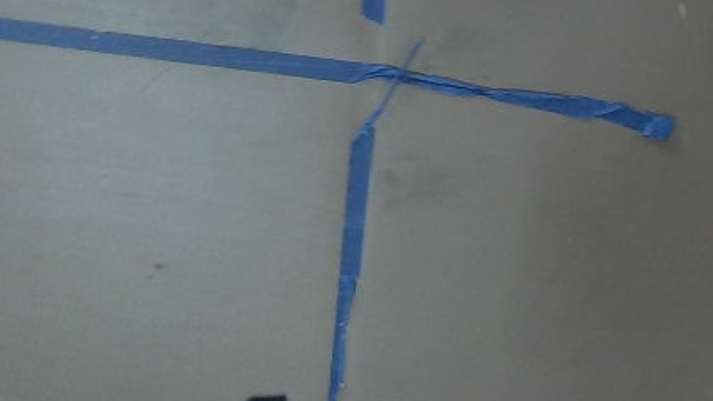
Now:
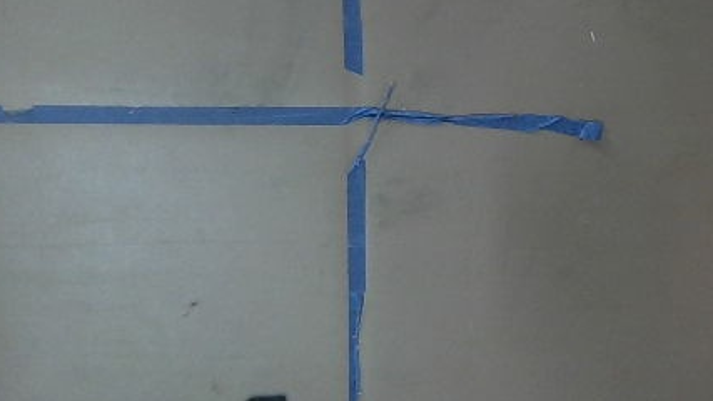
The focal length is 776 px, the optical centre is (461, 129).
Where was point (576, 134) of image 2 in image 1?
[640, 129]
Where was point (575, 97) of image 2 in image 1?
[646, 84]
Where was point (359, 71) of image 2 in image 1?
[380, 19]
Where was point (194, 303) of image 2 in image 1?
[160, 265]
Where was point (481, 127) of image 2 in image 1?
[524, 107]
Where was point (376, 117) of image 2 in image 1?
[394, 79]
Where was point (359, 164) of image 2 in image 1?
[368, 132]
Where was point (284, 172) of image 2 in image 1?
[276, 131]
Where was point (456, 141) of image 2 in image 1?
[490, 119]
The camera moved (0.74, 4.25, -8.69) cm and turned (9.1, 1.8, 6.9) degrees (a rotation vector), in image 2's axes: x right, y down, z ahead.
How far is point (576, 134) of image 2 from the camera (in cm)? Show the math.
In image 1: (640, 129)
Lens distortion: small
With the camera's turn undone = (640, 129) rotated by (-9.1, -1.8, -6.9) degrees = (622, 232)
Parallax in y = 232 − 134 = 98 px
Pixels from centre = 232 − 129 = 103 px
Depth = (focal length × move down − pixels from centre × move ahead) ÷ parallax = (776 × 4.25 − 103 × (-8.69)) ÷ 98 = (3298 − (-895.07)) ÷ 98 = 4193.07 ÷ 98 = 42.8 cm
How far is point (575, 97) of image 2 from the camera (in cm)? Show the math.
In image 1: (646, 84)
Lens distortion: small
With the camera's turn undone = (646, 84) rotated by (-9.1, -1.8, -6.9) degrees = (621, 187)
Parallax in y = 187 − 97 = 90 px
Pixels from centre = 187 − 129 = 58 px
Depth = (focal length × move down − pixels from centre × move ahead) ÷ parallax = (776 × 4.25 − 58 × (-8.69)) ÷ 90 = (3298 − (-504.02)) ÷ 90 = 3802.02 ÷ 90 = 42.2 cm
